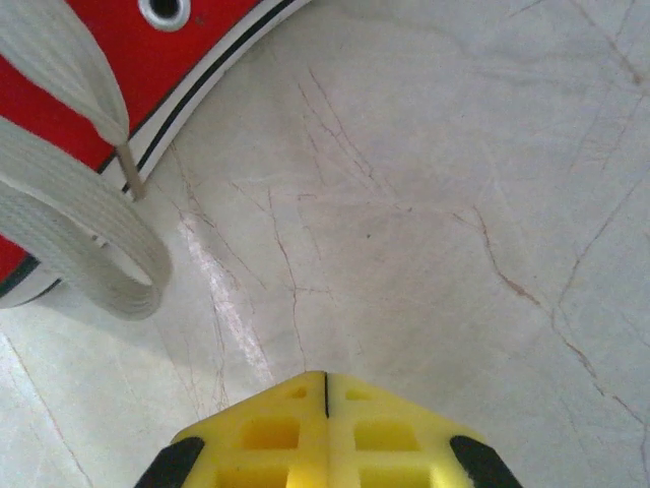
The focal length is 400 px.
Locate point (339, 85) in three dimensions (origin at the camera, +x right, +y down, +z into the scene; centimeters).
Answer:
(0.5, -4.0, 10.0)

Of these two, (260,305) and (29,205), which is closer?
(29,205)

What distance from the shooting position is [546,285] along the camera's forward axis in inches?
3.85

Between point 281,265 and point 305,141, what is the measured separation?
3.3 centimetres

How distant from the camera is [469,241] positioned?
0.326 feet

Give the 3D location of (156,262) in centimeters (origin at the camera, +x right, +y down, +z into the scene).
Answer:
(-3.1, 0.3, 7.6)

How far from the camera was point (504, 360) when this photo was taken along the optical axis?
4.01 inches

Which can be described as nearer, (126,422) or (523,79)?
(523,79)

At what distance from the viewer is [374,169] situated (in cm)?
10.1

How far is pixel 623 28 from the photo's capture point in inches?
3.48

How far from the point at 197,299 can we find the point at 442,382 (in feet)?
0.232

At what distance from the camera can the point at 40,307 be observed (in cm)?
12.2

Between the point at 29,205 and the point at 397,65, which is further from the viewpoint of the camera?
the point at 397,65

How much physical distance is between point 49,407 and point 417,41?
0.153 meters

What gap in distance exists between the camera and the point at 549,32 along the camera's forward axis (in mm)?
91

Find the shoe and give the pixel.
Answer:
(151,60)

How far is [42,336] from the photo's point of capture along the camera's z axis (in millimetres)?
123

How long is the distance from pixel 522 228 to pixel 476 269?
15 mm
